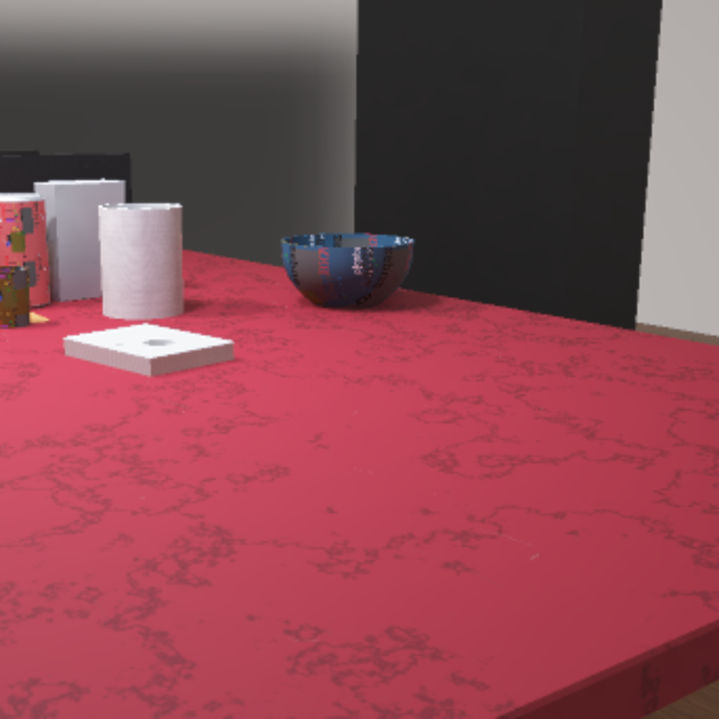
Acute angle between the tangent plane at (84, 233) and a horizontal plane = 90°
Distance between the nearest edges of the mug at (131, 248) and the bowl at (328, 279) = 0.112 m
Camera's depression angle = 12°
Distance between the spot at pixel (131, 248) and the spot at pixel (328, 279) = 0.210 m
